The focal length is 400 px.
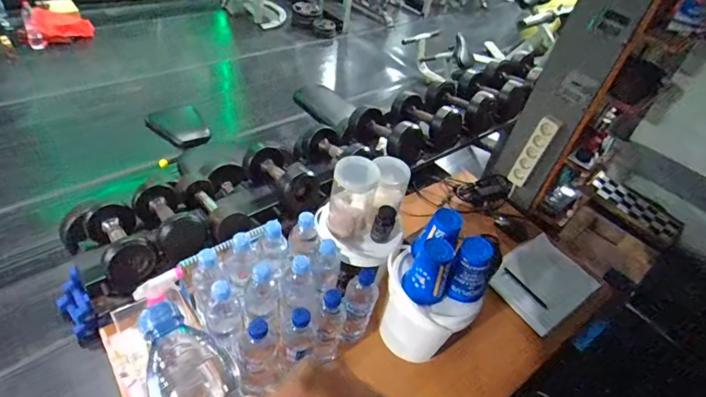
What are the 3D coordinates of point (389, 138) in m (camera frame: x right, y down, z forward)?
(0.127, -0.209, 1.412)

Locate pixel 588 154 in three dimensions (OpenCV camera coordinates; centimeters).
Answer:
(79.4, -14.7, 136.0)

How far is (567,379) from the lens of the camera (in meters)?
1.158

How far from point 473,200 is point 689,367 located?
0.753m

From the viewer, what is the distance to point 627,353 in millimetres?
1147

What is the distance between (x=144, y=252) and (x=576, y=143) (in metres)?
1.338

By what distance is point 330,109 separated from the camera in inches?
108.85

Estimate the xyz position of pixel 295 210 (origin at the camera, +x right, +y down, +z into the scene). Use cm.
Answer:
(-15.9, 3.3, 112.3)

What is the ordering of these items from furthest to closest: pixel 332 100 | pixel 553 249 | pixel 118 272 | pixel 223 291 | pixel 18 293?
pixel 332 100 → pixel 18 293 → pixel 553 249 → pixel 118 272 → pixel 223 291

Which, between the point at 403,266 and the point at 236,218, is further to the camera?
the point at 236,218

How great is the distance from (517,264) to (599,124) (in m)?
0.588

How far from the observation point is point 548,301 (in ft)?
3.844

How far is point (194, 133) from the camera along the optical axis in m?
2.179

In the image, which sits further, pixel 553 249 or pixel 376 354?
pixel 553 249

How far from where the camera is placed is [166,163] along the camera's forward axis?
218.8 centimetres

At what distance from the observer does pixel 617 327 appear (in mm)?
1148

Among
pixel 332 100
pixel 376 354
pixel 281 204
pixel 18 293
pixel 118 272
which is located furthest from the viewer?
pixel 332 100

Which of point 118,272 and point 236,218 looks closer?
point 118,272

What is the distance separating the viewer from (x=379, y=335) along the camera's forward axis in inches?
37.28

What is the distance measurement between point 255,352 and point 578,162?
47.20 inches

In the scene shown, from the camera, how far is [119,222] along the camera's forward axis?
3.269 ft

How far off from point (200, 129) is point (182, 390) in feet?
6.831

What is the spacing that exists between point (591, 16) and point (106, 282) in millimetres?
1405
